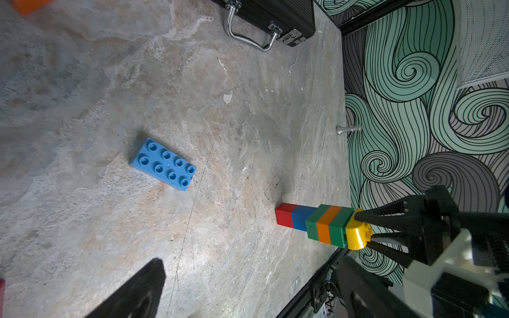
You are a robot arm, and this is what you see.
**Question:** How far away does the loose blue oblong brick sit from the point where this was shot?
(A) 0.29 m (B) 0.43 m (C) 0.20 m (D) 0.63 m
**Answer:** (C) 0.20 m

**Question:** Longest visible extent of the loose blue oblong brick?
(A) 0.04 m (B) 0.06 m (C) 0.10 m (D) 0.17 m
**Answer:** (B) 0.06 m

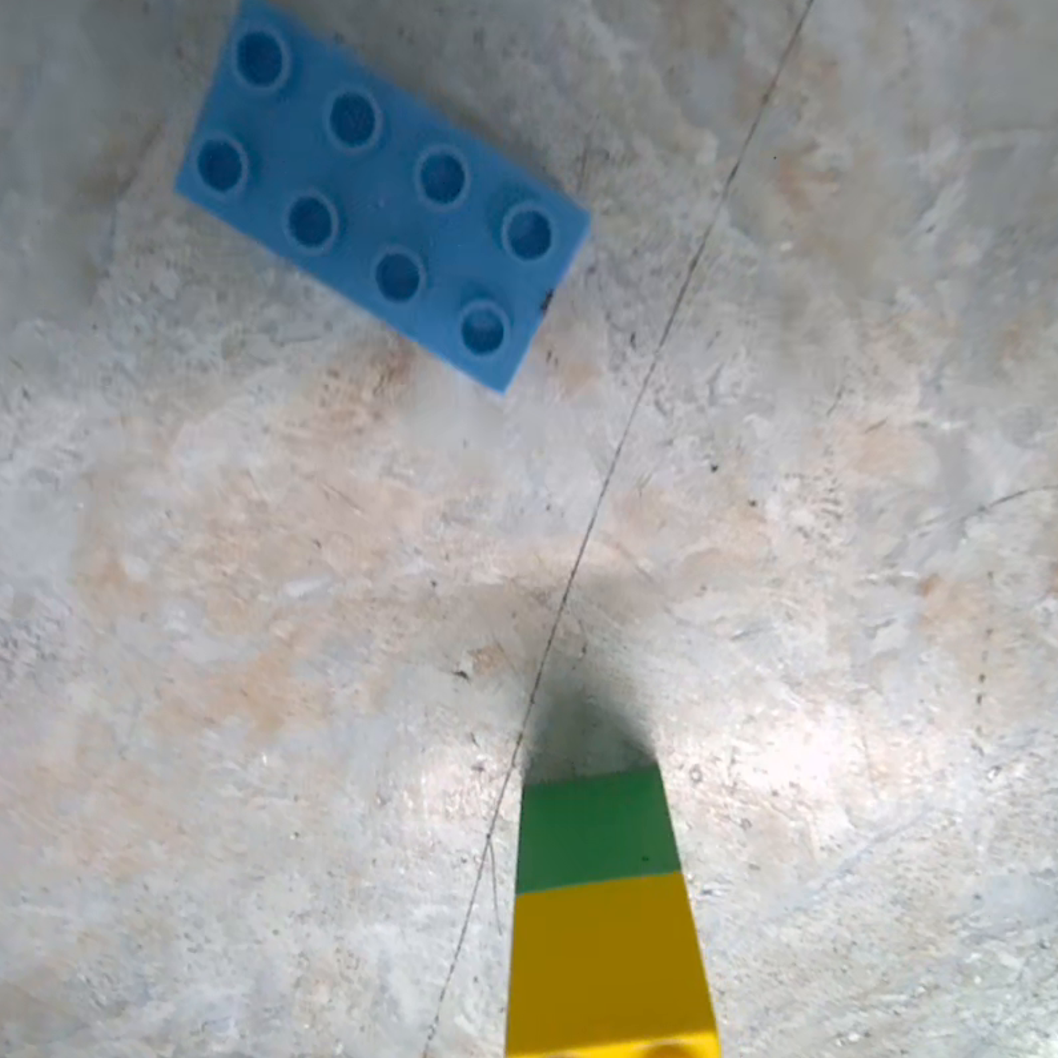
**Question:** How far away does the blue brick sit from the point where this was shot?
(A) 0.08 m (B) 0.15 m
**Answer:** (B) 0.15 m

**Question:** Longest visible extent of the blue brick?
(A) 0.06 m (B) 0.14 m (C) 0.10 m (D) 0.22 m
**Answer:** (A) 0.06 m

